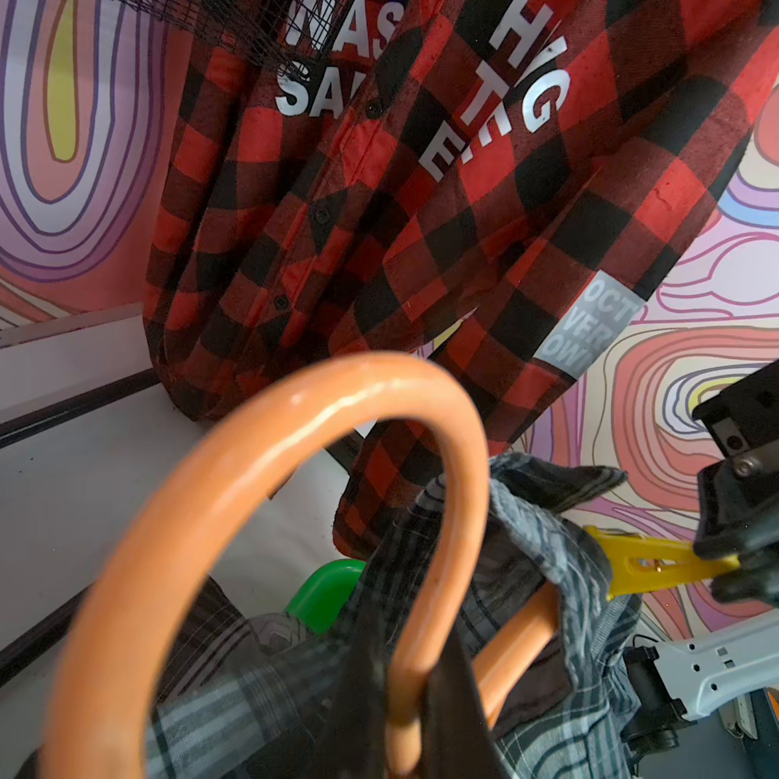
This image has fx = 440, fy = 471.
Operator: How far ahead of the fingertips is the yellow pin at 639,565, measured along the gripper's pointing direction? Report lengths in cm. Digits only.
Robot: 4.6
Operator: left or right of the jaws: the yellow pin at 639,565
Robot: right
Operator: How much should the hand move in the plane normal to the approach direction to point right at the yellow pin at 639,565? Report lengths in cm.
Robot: 9.0 right; 3.3 down
